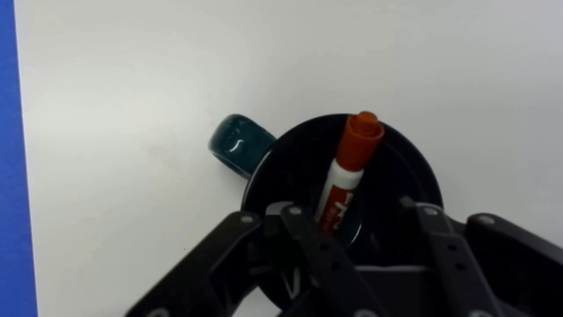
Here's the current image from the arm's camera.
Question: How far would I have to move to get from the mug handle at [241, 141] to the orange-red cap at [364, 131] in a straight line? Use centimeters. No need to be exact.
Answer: My estimate is 6 centimeters.

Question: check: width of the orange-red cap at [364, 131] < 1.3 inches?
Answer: yes

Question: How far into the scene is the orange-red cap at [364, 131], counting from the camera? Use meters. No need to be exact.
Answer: 0.14 meters.

